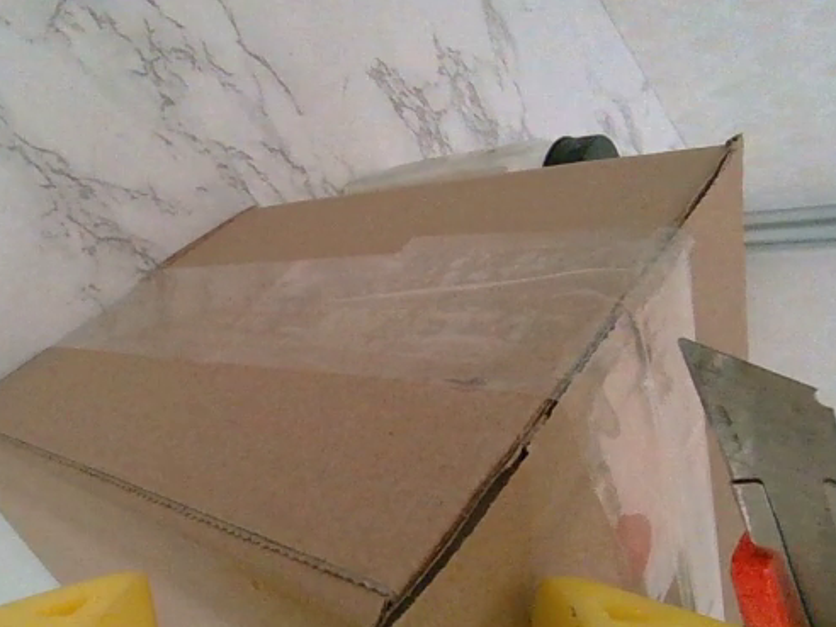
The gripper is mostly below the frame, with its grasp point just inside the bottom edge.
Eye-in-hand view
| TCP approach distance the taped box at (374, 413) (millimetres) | 21 |
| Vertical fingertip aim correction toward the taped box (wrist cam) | up |
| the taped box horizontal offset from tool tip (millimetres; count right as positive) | 5 |
